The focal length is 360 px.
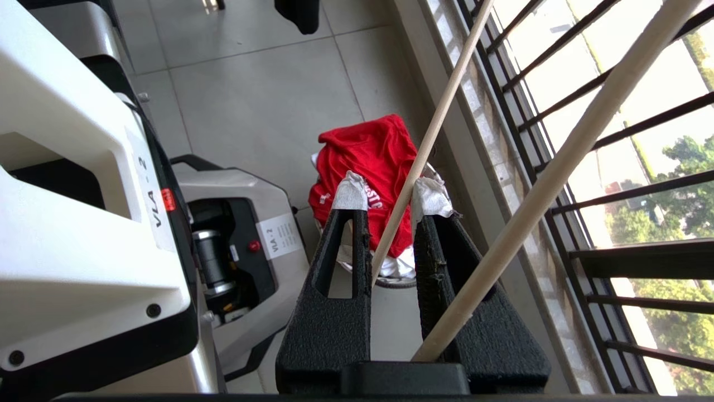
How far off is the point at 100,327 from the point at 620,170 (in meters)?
1.017

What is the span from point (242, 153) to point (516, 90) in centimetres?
91.1

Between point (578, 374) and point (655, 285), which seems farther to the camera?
point (578, 374)

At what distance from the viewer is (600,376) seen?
40.16 inches

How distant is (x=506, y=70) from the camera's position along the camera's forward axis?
1.096 meters

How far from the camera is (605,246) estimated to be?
988mm

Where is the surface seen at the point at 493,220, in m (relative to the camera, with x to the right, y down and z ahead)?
(0.435, 0.062, 1.180)

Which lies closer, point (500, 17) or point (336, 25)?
point (500, 17)

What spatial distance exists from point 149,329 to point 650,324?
1.114 metres

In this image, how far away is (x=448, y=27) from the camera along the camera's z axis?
1.163m

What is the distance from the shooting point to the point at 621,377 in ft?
3.215

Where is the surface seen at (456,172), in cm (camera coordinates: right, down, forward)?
(35.4, -10.4, 133.5)

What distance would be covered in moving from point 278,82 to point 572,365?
1.312 metres

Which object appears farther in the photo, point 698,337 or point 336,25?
point 336,25

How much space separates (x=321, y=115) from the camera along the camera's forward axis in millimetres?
1337

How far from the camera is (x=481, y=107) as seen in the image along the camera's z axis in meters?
1.128

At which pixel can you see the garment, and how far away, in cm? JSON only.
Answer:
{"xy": [366, 167], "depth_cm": 92.0}

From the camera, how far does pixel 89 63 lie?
313 millimetres
